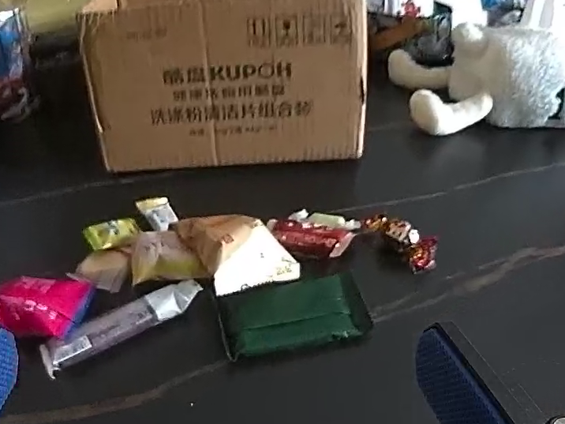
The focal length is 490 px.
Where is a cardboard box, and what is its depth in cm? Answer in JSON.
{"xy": [226, 78], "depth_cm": 38.1}
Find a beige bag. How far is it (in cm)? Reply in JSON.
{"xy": [226, 240], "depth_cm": 29.3}
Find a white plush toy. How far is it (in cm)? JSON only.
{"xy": [525, 82], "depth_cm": 41.7}
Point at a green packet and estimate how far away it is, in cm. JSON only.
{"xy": [293, 324], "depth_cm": 27.1}
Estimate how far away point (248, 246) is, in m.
0.295
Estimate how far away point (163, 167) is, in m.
0.434
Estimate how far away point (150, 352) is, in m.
0.274
